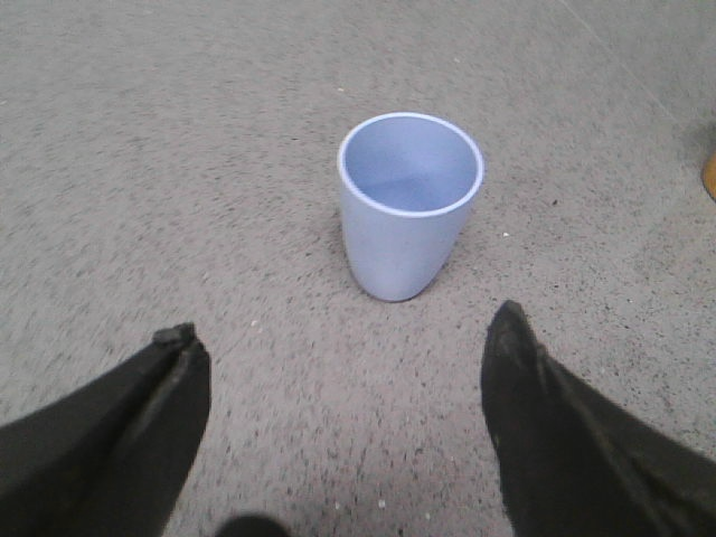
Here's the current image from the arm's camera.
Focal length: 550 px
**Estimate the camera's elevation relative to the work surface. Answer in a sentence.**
The camera is at 312 mm.

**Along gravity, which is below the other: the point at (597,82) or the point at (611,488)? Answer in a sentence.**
The point at (597,82) is lower.

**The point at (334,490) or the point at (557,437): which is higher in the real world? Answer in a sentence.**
The point at (557,437) is higher.

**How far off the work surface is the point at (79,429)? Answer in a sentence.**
Its height is 239 mm.

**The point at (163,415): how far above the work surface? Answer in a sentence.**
Its height is 223 mm.

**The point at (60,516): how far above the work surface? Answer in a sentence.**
Its height is 239 mm.

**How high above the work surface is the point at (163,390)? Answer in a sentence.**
Its height is 225 mm.

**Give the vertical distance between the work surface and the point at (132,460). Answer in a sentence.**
It's 227 mm up.

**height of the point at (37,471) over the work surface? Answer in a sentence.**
It's 245 mm up.

